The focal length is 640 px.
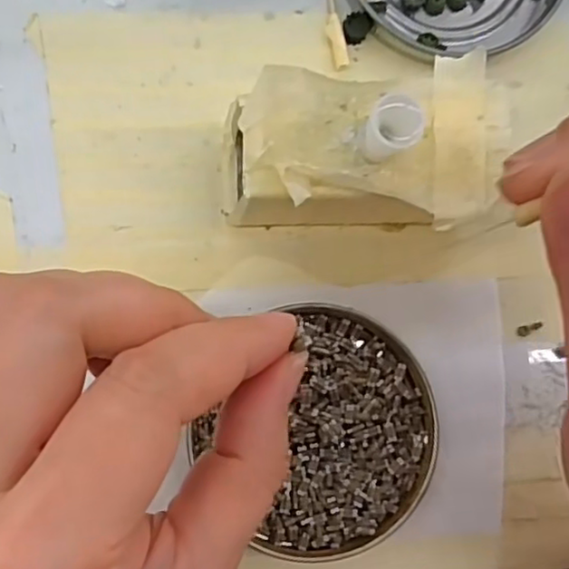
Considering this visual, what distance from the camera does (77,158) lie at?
0.688ft

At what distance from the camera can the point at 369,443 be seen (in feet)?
0.668

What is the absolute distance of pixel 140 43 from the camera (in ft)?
0.720

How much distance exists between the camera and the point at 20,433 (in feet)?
0.345

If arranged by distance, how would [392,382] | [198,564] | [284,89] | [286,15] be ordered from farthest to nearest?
[286,15]
[392,382]
[284,89]
[198,564]

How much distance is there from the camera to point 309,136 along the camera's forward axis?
7.48 inches

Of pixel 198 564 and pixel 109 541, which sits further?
pixel 198 564

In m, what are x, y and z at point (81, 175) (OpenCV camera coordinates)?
(-0.067, -0.034, 0.209)

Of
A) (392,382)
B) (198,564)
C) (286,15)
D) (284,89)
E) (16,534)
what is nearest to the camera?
(16,534)

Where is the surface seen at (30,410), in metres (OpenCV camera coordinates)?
(-0.045, 0.022, 0.106)

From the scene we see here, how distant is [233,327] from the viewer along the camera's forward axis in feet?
0.433

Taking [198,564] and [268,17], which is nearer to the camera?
[198,564]

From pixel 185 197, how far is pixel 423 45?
0.314 ft

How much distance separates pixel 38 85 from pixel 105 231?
0.052m

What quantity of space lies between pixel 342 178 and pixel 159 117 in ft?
0.228

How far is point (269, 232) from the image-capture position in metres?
0.218

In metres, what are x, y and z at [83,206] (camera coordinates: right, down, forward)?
(-0.066, -0.024, 0.207)

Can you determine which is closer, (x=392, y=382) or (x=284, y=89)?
(x=284, y=89)

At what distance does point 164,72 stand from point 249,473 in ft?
0.467

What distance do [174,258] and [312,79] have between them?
6.8 centimetres

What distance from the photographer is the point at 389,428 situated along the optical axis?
0.206m

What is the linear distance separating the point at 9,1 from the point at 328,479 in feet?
0.608

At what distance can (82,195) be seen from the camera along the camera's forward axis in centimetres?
20.8
